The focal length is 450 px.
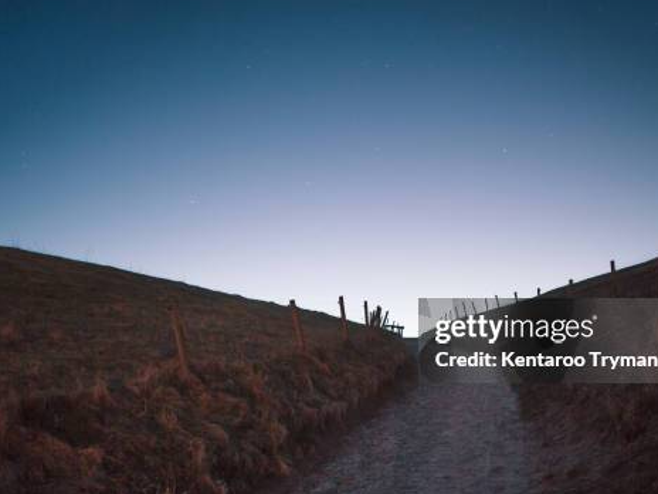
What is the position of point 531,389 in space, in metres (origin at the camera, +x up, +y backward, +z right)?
(-5.05, -15.68, 7.15)

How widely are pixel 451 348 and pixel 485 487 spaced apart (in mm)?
28015

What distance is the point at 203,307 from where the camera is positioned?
103 feet

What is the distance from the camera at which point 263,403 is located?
12112mm

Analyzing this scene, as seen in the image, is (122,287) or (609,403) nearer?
(609,403)

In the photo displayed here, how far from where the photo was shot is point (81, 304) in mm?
24480

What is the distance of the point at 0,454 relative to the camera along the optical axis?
25.2ft

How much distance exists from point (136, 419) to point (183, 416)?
1.04 metres

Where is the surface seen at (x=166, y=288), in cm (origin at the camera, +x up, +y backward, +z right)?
(-363, -3896, -1394)

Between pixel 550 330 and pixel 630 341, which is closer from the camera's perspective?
pixel 630 341

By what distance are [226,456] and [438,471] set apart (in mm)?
4609

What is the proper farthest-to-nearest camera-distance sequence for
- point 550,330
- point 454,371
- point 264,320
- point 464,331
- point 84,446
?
point 464,331, point 264,320, point 454,371, point 550,330, point 84,446

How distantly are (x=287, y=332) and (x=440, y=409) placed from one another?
36.1 ft

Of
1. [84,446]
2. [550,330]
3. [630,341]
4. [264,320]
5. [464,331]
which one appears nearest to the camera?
[84,446]

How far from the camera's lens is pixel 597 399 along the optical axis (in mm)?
10691

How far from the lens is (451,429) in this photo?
13.0 metres

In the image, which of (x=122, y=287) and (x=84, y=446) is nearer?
(x=84, y=446)

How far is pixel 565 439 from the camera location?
1001 cm

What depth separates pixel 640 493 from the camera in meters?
6.62

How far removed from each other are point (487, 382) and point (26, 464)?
1754cm

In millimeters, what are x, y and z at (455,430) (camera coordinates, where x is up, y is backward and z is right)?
(-5299, -12836, 3662)

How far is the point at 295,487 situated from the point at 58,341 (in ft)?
36.9

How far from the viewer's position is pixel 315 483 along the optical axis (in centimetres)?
984
